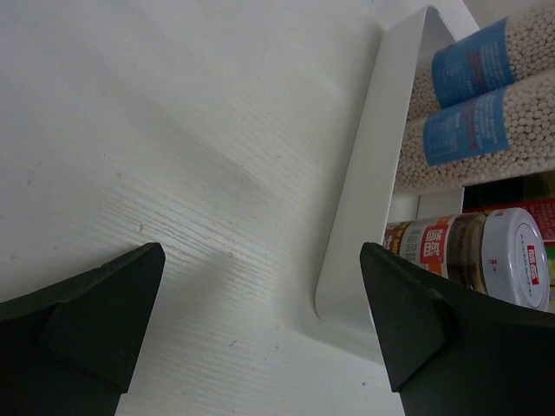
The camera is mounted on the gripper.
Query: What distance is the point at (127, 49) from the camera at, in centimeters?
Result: Its depth is about 16.2 centimeters.
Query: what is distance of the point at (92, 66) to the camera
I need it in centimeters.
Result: About 15.1 centimeters.
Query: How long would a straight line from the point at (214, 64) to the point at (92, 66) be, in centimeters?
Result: Roughly 6.6 centimeters in a straight line.
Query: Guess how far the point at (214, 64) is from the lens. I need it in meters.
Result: Around 0.191 meters.
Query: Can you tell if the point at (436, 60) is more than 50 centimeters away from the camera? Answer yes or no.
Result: no
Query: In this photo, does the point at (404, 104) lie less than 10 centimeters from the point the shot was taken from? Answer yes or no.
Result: no
